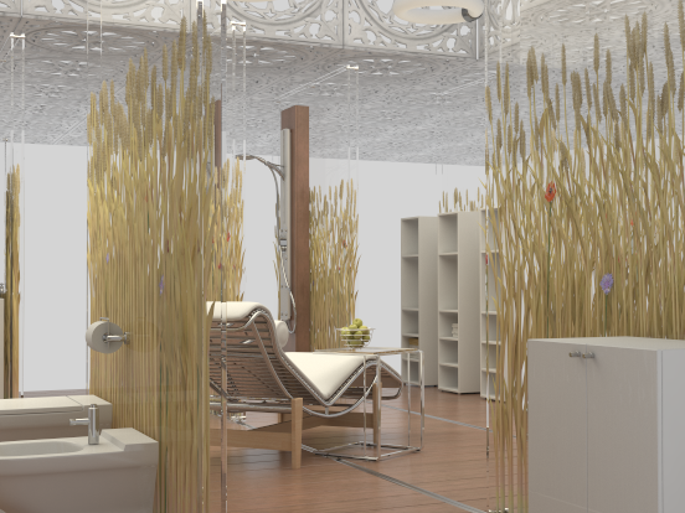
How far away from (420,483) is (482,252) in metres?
3.77

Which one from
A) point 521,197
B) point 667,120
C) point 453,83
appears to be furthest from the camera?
point 453,83

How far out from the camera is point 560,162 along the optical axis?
3.68m

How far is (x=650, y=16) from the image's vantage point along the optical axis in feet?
10.6

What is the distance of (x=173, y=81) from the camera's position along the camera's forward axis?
3.46 meters

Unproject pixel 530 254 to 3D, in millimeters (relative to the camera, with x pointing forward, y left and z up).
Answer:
(3847, -662, 7)

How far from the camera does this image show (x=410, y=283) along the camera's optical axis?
9775 mm

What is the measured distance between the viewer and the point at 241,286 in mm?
7183

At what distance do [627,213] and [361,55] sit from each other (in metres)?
6.05

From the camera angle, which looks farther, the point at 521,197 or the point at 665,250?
the point at 521,197

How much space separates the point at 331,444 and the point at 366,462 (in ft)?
2.22

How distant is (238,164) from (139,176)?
335cm

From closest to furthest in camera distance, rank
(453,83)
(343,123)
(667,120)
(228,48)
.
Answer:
(667,120) → (228,48) → (343,123) → (453,83)

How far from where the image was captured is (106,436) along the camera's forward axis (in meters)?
3.81

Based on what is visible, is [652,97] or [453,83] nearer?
[652,97]

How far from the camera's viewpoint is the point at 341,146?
28.6 feet

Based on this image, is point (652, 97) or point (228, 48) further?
point (228, 48)

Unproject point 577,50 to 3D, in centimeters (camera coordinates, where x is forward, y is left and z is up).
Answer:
(359, -77, 68)

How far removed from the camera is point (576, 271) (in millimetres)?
3588

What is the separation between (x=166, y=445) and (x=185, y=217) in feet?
2.44

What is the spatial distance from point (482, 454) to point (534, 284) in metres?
2.10

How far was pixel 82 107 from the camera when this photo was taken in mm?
11923

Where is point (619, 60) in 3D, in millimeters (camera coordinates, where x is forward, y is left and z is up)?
(3384, -862, 611)
